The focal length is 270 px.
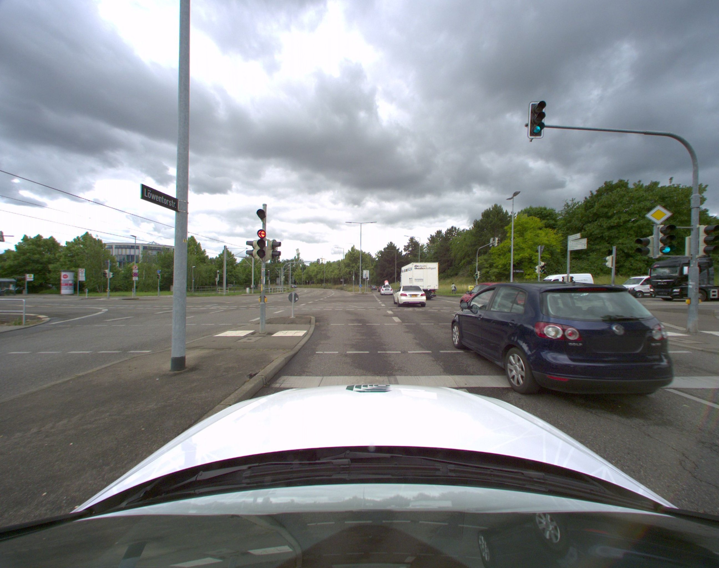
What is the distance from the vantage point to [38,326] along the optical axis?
34.4 feet

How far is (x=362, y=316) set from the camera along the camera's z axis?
1243cm

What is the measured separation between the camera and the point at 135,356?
5.31 m

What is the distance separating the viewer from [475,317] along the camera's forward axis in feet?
17.1

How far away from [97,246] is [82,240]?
561 inches

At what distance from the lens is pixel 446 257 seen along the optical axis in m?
67.9

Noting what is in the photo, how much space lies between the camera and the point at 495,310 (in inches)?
179

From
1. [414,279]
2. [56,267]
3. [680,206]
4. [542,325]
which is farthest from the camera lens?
[56,267]

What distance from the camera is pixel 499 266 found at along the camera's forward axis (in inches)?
1848

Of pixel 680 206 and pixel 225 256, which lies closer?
pixel 680 206

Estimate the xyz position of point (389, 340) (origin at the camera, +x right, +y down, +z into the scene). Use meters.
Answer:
(0.67, 1.53, 7.16)

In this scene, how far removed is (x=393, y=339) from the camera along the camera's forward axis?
732 centimetres

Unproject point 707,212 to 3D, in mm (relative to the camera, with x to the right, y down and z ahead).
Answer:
(58420, -11799, 45867)

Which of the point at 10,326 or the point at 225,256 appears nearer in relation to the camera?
the point at 10,326

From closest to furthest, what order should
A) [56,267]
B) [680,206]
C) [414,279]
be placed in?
[414,279] → [680,206] → [56,267]

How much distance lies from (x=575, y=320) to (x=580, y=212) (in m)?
65.5

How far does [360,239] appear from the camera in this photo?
42.9 m

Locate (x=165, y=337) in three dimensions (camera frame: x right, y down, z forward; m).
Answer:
(-5.84, 1.59, 7.91)

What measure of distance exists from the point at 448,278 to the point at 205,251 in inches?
2351

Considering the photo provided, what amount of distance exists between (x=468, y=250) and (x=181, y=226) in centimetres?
6245

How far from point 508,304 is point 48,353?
9.81 metres

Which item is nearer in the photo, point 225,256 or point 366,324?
point 366,324

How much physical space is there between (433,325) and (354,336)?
3.32 m
